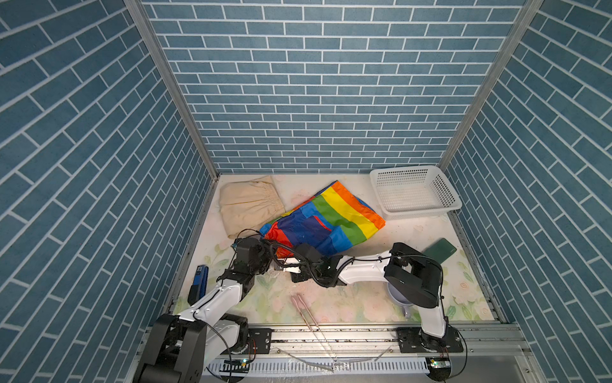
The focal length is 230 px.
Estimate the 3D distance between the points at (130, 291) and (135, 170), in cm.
36.5
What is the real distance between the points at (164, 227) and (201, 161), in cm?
41.4
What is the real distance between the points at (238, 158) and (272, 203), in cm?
32.8
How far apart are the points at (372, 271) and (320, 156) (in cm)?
74.4
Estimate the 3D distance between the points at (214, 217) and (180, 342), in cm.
67.7
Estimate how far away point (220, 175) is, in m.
1.270
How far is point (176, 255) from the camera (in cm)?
94.4
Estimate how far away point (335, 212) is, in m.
1.085
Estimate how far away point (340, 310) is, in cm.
81.8
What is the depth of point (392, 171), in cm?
113.1
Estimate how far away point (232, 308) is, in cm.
82.0
